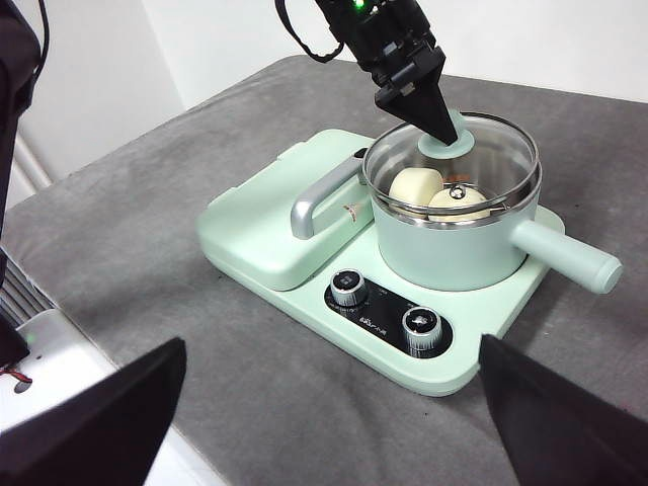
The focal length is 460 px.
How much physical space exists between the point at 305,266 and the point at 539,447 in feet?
1.250

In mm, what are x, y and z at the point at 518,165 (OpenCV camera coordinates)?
(179, -73, 439)

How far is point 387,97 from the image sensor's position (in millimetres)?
394

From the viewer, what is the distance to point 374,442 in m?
0.394

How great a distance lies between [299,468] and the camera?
38.9cm

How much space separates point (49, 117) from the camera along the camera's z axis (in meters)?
1.364

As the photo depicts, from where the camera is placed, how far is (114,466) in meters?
0.090

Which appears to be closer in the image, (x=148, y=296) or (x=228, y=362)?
(x=228, y=362)

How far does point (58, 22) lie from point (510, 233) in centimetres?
142.7

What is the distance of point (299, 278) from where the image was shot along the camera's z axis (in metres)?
0.466

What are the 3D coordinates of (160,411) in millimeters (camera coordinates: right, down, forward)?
(-40, 40, 107)

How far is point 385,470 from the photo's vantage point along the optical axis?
37.7cm

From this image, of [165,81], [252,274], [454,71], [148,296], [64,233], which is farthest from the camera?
[165,81]

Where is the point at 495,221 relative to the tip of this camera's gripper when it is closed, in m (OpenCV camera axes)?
(0.134, -0.046, 0.255)

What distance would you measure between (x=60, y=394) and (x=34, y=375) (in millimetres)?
51

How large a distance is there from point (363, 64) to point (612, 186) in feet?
1.284

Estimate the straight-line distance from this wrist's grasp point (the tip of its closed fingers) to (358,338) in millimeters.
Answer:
295

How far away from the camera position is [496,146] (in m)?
0.457

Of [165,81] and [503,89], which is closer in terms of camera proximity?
[503,89]

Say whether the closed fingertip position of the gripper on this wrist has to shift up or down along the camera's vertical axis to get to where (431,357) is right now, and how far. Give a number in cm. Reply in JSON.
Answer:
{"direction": "down", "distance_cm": 6.8}

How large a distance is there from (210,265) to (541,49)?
64.4 cm

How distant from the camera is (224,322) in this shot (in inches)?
20.65

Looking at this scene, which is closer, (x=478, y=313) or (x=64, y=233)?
(x=478, y=313)

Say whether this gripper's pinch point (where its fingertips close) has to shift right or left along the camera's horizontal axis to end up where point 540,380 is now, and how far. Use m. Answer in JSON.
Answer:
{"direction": "right", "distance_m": 0.042}

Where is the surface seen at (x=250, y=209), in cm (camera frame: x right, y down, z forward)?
(-9.5, -3.8, 53.2)

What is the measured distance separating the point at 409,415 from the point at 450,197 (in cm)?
20.1

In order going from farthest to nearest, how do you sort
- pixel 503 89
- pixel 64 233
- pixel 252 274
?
pixel 503 89, pixel 64 233, pixel 252 274
